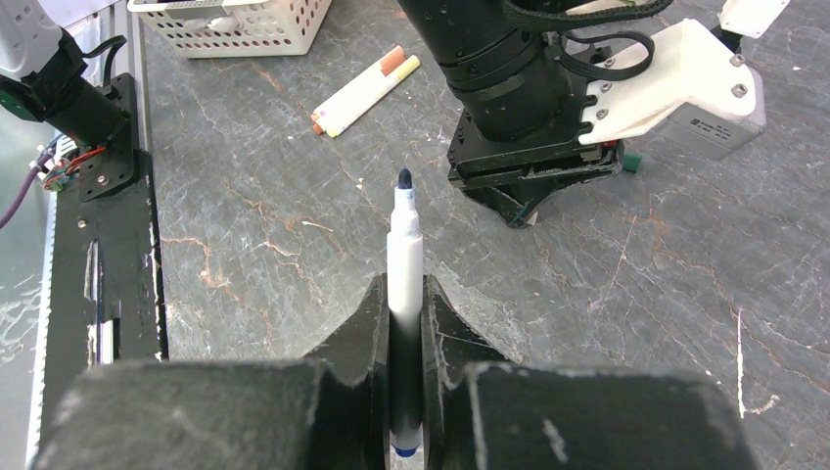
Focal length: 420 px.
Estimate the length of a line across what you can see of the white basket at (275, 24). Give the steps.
Actual span ≈ 20.1 cm
Edge pixels: (154, 29), (317, 29)
Span in pixels = 317 − 154 = 163 px
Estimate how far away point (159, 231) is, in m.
0.430
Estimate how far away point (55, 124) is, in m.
0.454
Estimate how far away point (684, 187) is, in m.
0.320
